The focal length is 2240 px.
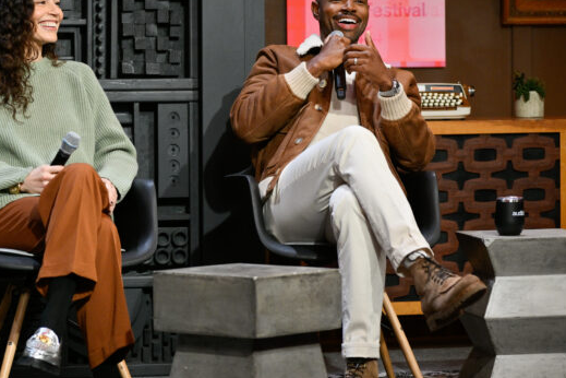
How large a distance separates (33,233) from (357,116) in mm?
1564

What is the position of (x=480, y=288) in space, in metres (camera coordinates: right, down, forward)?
(0.58, 0.29, 6.57)

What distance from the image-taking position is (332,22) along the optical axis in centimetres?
844

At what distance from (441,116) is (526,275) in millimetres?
2021

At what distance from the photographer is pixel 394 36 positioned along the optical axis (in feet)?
34.2

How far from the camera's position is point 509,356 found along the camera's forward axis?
24.6 ft

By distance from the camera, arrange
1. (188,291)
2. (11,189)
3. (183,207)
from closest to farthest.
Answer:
(188,291), (11,189), (183,207)

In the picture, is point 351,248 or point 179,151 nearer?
point 351,248

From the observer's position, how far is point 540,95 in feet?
32.7

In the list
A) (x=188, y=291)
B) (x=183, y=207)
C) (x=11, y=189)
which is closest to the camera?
(x=188, y=291)

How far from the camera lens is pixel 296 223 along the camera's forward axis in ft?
25.2

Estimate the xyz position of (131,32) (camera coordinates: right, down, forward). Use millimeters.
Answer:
(-581, -600, 8584)

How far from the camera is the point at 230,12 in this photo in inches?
340

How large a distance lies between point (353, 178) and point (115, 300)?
0.86 m

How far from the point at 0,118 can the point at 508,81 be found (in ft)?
11.7

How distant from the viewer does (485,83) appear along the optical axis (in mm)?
10590

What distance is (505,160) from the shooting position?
9.50 metres

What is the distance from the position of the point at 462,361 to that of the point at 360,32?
4.71 ft

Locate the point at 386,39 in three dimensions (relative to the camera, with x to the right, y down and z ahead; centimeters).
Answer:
(48, -69, 1041)

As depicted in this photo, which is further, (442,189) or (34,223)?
(442,189)

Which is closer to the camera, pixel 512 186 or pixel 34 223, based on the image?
pixel 34 223

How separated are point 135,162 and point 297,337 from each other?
1.85 meters

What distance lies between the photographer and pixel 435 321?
21.9 feet
